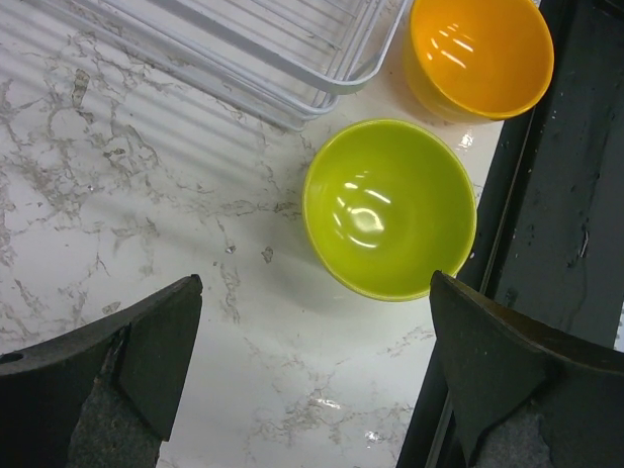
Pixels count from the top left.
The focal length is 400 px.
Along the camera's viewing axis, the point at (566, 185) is 0.331 meters out.
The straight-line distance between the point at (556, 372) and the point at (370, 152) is 0.207 meters.
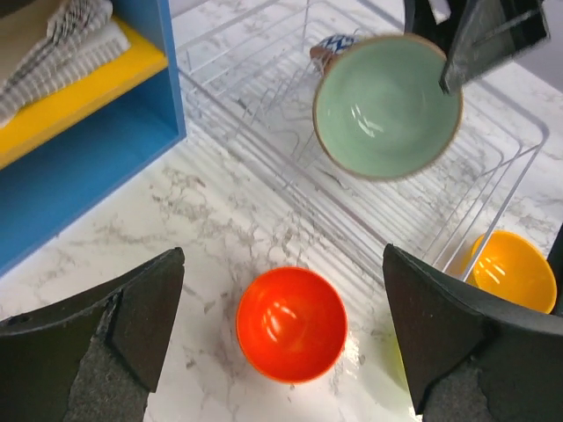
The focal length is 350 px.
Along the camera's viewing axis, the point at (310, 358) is 0.343 meters out.
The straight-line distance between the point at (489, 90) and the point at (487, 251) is 0.369 meters.
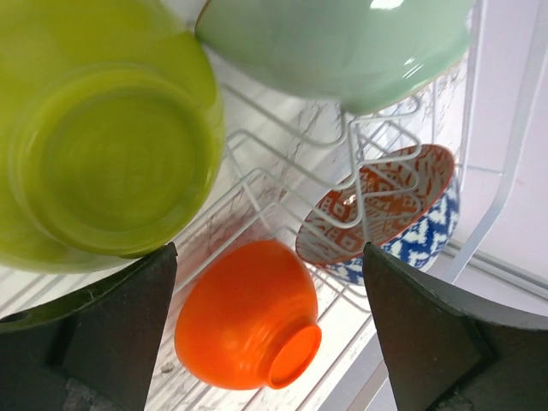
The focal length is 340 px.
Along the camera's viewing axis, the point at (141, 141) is 0.094 meters out.
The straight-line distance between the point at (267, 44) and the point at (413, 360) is 0.101 meters.
